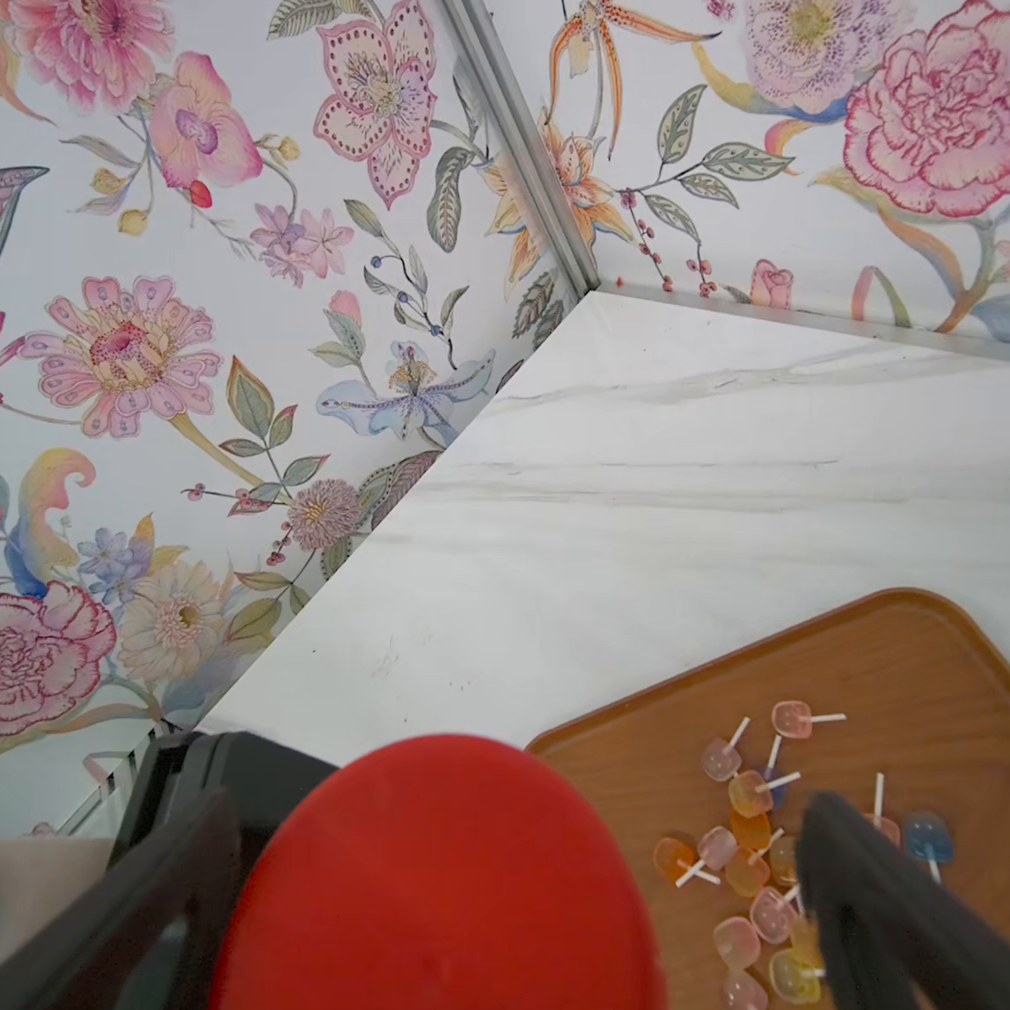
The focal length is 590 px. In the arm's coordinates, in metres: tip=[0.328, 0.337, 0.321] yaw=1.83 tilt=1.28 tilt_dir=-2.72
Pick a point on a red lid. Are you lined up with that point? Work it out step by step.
Red lid: at (439, 909)
Going straight down, the gripper lands at: (520, 837)
Offset right in the picture ≈ -0.006 m
Offset up in the picture ≈ -0.012 m
Picture right, in the arm's axes = (cos(yaw), sin(yaw)) = (cos(1.83), sin(1.83)) = (-0.256, 0.967)
Picture up, in the arm's axes = (-sin(yaw), cos(yaw)) = (-0.967, -0.256)
Move = offset right · picture right + offset up · picture up = -0.006 · (-0.256, 0.967) + (-0.012) · (-0.967, -0.256) = (0.013, -0.003) m
New position = tip + move = (0.328, 0.337) + (0.013, -0.003) = (0.341, 0.334) m
Distance to move = √(0.013² + (-0.003)²) = 0.013 m
Lined up (within 0.02 m)? 0.013 < 0.02, so yes
